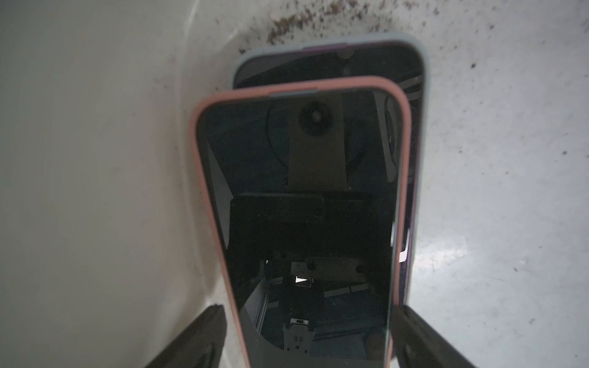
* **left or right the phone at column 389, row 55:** right
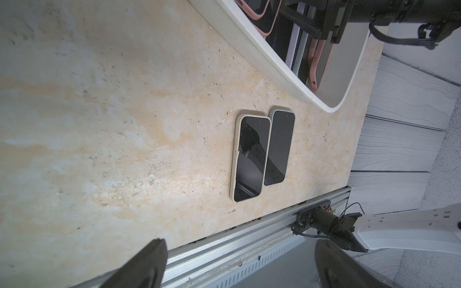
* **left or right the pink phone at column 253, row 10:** right
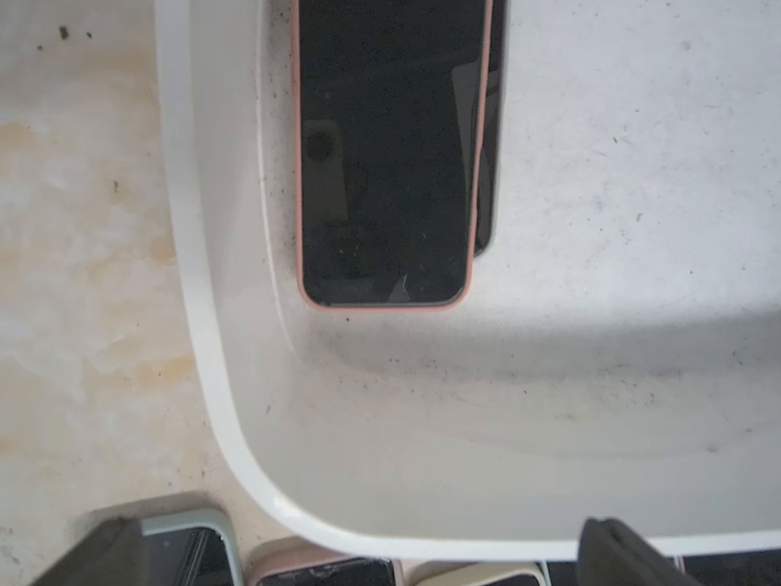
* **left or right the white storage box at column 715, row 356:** right
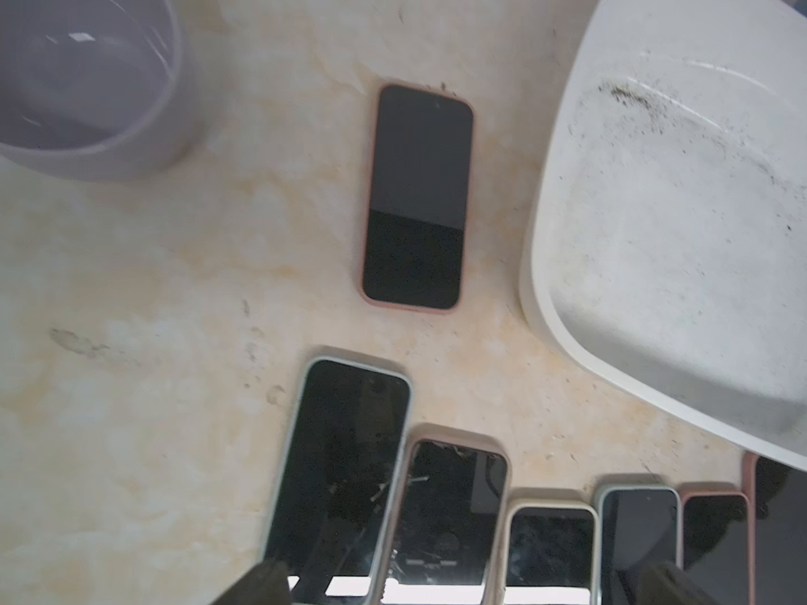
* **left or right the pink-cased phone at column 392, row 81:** left
